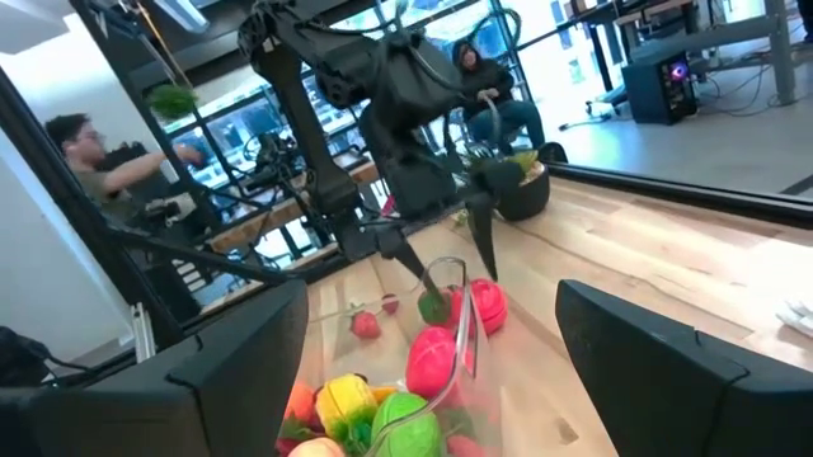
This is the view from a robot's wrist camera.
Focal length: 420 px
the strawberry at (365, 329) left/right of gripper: left
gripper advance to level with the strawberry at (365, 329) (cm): 32.3
